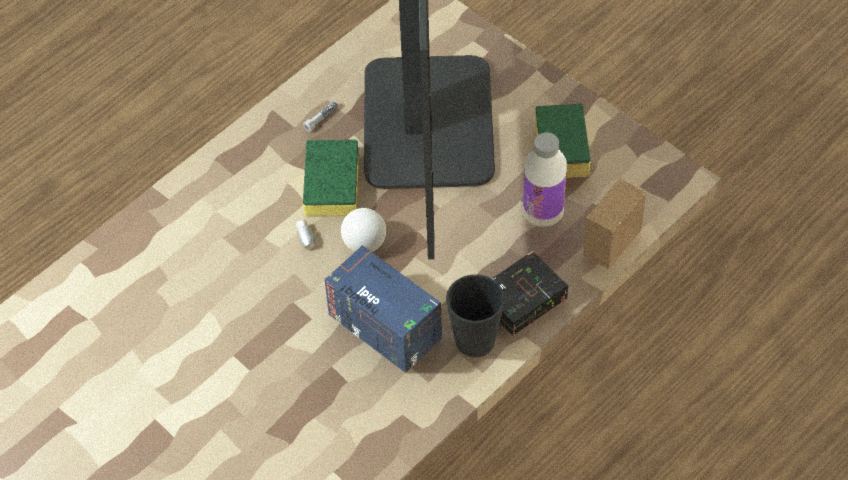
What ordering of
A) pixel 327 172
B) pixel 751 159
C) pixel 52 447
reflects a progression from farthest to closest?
1. pixel 751 159
2. pixel 327 172
3. pixel 52 447

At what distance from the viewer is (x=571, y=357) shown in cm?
293.1

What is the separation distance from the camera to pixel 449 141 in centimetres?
241.0

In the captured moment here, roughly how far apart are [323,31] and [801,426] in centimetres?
113.7

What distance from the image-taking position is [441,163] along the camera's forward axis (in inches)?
94.04

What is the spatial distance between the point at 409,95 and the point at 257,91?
962 mm

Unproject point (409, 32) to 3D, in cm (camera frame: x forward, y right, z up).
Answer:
(225.6, -1.8, 25.5)

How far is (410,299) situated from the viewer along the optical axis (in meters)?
2.182

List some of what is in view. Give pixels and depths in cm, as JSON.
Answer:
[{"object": "bottle", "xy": [544, 182], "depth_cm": 226.3}, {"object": "sponge", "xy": [330, 177], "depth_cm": 235.5}]

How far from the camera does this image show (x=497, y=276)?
226.0cm

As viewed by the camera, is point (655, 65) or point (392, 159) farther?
point (655, 65)

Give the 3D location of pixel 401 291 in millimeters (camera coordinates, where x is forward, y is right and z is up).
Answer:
(2189, -27, -61)

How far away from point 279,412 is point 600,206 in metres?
0.465

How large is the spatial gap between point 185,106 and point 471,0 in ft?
1.856

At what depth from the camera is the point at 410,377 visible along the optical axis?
2212mm

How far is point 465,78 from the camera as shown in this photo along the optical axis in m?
2.472

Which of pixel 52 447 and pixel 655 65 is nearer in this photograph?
pixel 52 447

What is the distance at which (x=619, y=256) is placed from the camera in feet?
7.567
